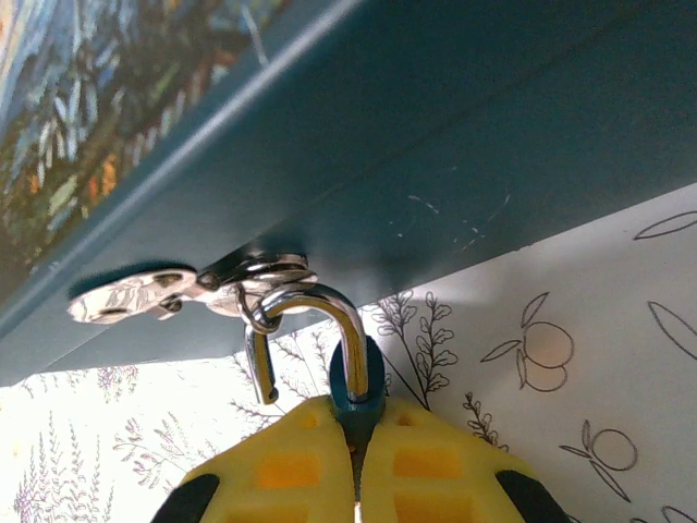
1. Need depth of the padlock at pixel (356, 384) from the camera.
Around 8.1 cm
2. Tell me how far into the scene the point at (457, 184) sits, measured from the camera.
Around 6.0 cm
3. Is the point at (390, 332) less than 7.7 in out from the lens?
Yes
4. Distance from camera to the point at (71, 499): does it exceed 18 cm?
Yes
